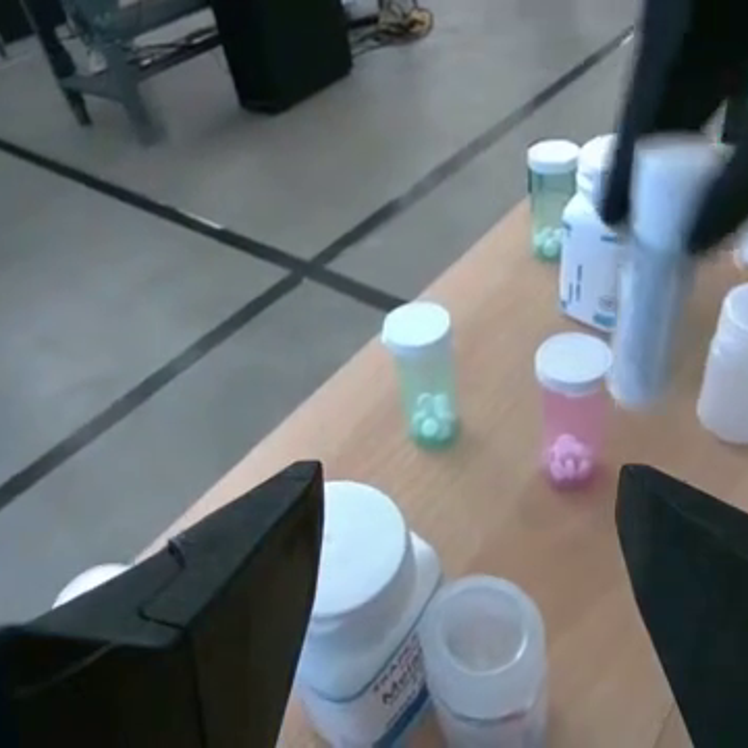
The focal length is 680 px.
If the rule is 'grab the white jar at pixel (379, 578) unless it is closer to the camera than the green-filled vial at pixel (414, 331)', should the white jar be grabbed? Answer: no
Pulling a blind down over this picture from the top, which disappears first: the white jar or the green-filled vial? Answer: the green-filled vial
